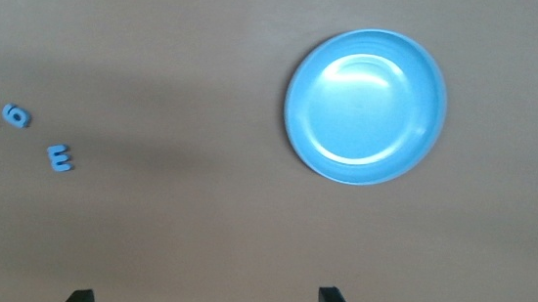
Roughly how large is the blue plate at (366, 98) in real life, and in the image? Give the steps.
True span ≈ 20.1 cm
Edges: (285, 107), (445, 107)
Span in the image = 445 - 285 = 160 px
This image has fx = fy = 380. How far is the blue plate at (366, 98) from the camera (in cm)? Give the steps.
Depth = focal length × true span / span in the image = 380 × 20.1 / 160 = 47.7 cm
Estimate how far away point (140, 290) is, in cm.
57.8
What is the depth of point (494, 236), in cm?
53.5
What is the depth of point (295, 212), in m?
0.537
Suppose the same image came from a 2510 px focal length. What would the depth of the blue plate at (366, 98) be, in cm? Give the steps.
Depth = focal length × true span / span in the image = 2510 × 20.1 / 160 = 315.3 cm
